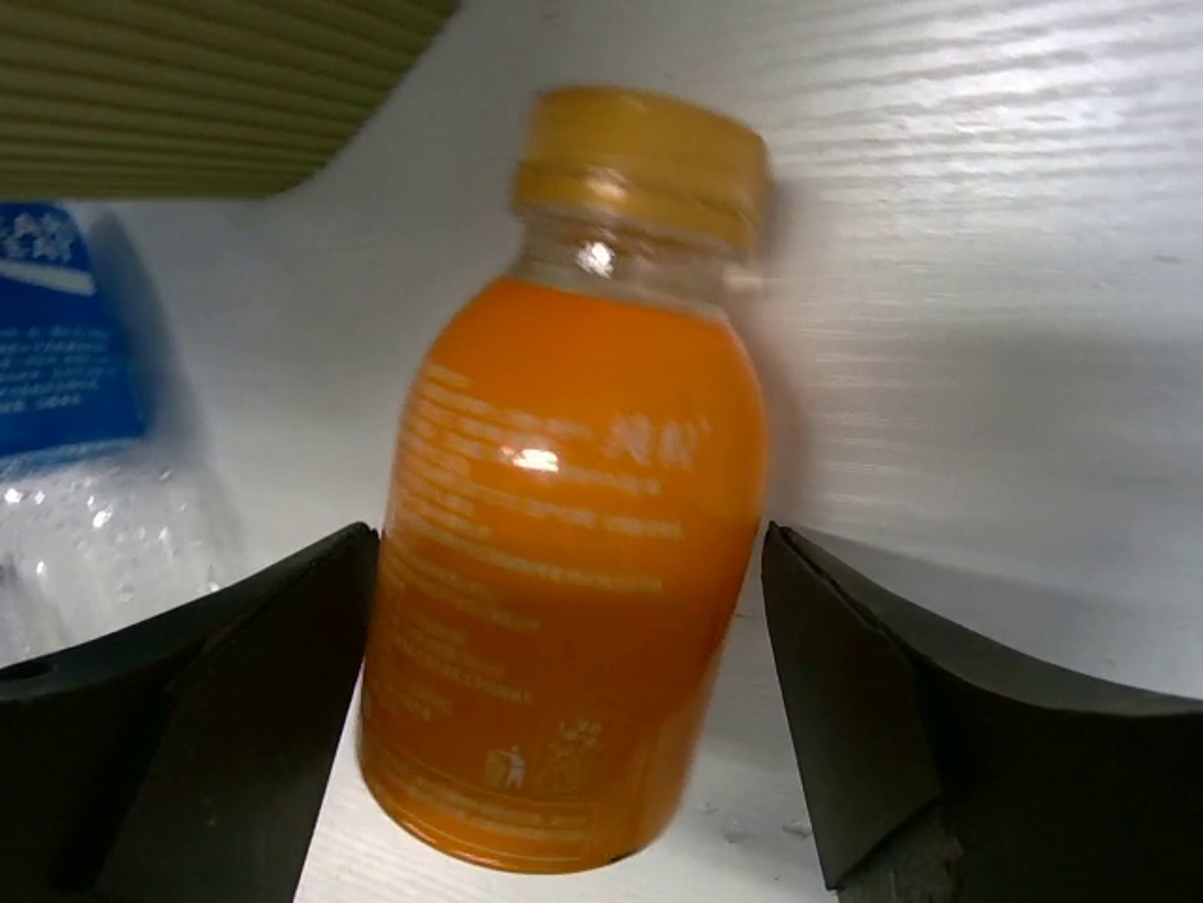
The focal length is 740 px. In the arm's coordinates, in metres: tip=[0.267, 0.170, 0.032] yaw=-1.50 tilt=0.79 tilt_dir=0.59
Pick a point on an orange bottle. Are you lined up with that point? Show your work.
Orange bottle: pixel (574, 518)
Going straight down, the gripper lands at: (570, 544)
Offset right in the picture ≈ 0.021 m
Offset up in the picture ≈ 0.019 m
Picture right, in the arm's axes = (cos(yaw), sin(yaw)) = (cos(-1.50), sin(-1.50)) = (0.071, -0.997)
Picture up, in the arm's axes = (-sin(yaw), cos(yaw)) = (0.997, 0.071)
Move = offset right · picture right + offset up · picture up = 0.021 · (0.071, -0.997) + 0.019 · (0.997, 0.071) = (0.020, -0.020) m
New position = tip + move = (0.267, 0.170) + (0.020, -0.020) = (0.287, 0.150) m
Length of the move = √(0.020² + (-0.020)²) = 0.028 m
Lined up (within 0.02 m)? 0.028 ≥ 0.02, so no
